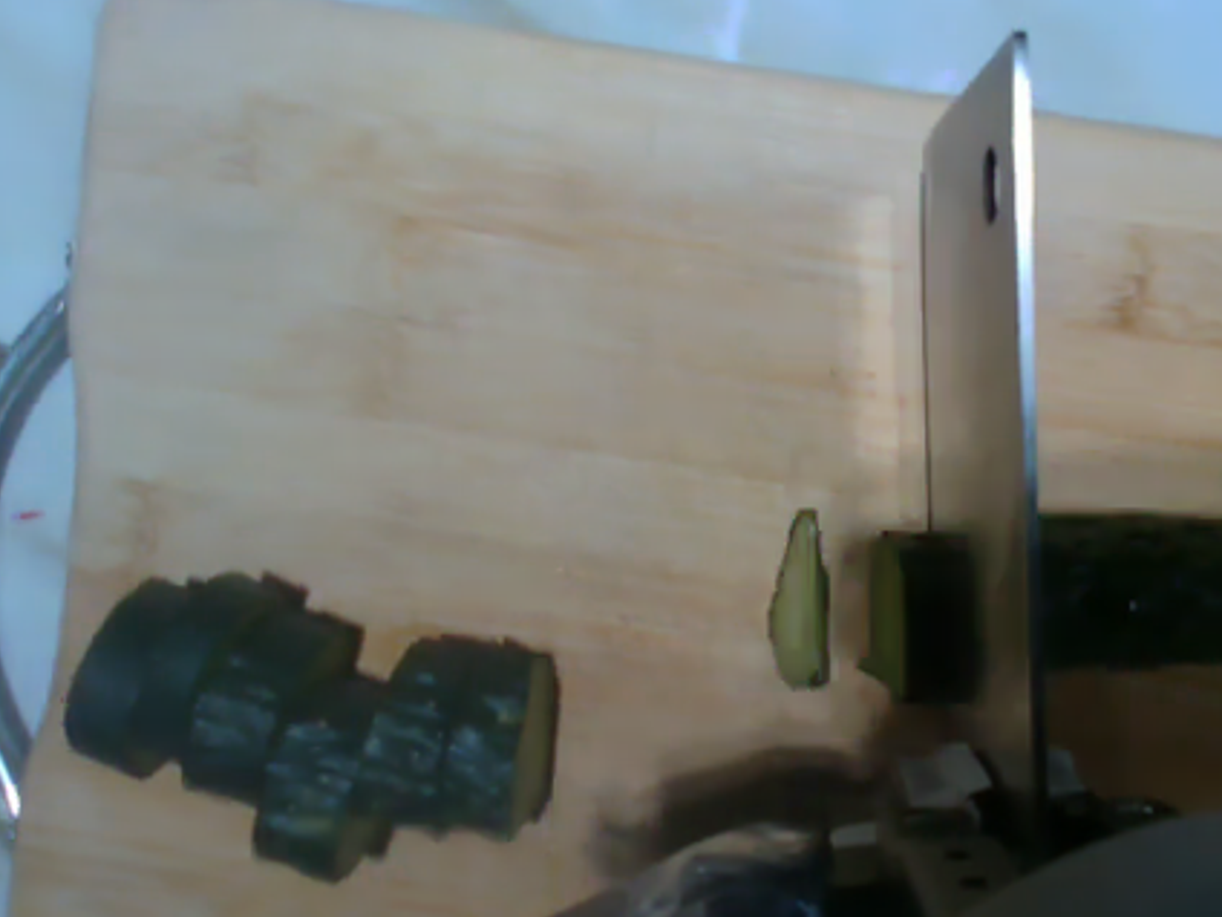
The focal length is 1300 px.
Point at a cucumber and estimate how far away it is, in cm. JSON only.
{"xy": [292, 656], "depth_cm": 21.1}
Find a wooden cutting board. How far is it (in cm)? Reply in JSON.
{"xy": [497, 281], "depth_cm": 22.6}
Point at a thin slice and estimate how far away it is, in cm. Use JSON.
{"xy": [799, 604], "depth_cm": 22.8}
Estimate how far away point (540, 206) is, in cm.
22.5
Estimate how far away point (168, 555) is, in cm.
22.7
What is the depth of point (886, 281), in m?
0.227
